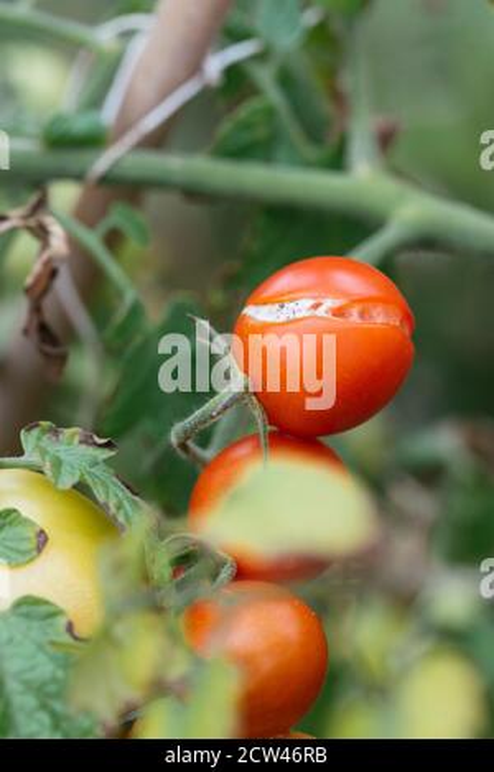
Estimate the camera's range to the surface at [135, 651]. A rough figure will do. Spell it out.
Three hundred sixty-six millimetres
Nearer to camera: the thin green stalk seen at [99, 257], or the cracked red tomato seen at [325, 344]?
The cracked red tomato
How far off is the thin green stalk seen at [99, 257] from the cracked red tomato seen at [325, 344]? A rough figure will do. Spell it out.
One hundred fifty-one millimetres
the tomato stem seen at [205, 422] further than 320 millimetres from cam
Yes
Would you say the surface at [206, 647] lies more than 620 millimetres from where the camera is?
No
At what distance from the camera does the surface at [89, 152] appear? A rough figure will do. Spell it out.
Six hundred eight millimetres
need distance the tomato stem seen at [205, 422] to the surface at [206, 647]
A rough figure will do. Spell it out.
Fifty-three millimetres
